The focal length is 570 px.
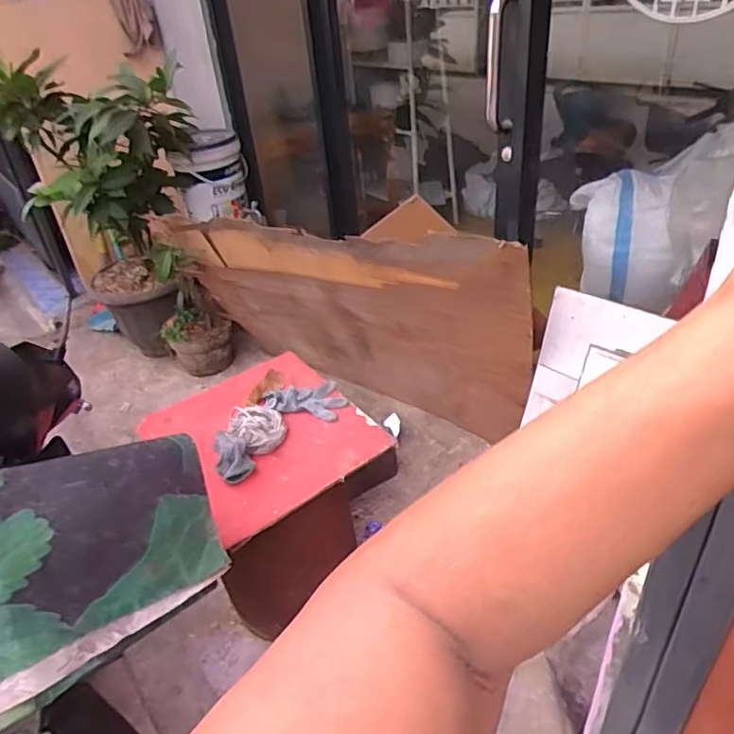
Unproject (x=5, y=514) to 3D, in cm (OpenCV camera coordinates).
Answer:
(-42.8, 17.4, 67.7)

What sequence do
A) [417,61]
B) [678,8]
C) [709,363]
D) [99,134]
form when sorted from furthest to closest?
1. [417,61]
2. [99,134]
3. [678,8]
4. [709,363]

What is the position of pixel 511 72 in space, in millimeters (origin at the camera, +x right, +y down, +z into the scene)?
(329, -671, 1303)

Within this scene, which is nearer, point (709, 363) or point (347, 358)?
point (709, 363)

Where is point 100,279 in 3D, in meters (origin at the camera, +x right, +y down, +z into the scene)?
(-0.969, -0.318, 2.080)

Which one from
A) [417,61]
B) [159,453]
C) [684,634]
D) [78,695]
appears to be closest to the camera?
[684,634]

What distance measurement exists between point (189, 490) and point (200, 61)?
2.127 m

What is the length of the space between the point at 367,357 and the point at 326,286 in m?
0.389

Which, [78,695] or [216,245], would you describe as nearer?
[78,695]

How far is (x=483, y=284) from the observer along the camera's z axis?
1449 millimetres

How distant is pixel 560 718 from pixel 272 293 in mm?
1350

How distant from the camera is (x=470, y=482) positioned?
0.859 feet

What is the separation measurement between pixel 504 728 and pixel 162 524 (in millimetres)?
708

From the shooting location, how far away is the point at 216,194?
218.6 centimetres

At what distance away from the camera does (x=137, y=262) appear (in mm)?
2150

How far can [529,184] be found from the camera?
4.711ft

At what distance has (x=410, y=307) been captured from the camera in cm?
174.2

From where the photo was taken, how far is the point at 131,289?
79.44 inches

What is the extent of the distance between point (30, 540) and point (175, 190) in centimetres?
186.3

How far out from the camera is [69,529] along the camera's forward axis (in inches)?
28.65

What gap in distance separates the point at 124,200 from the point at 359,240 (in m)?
0.977

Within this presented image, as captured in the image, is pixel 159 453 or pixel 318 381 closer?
pixel 159 453

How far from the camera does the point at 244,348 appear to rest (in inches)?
87.18
